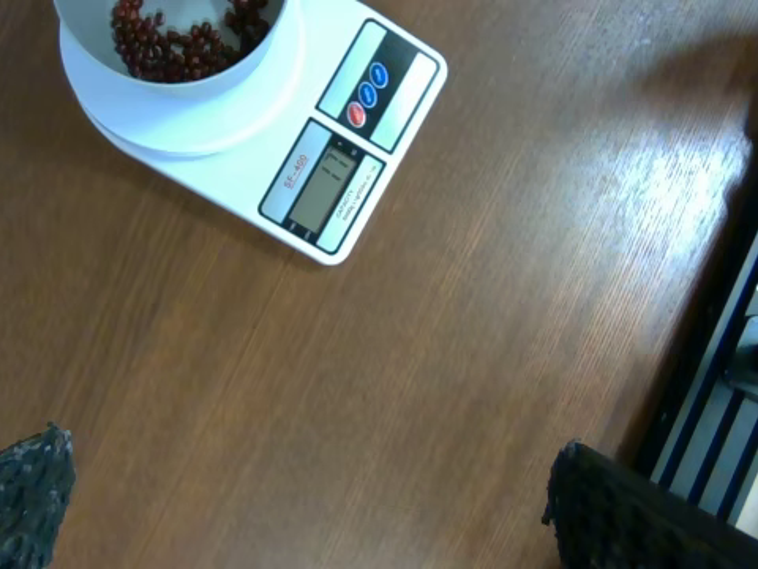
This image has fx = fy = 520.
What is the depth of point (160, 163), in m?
0.309
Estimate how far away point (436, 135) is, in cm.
33.9
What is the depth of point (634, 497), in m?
0.075
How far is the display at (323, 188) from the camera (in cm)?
32.3
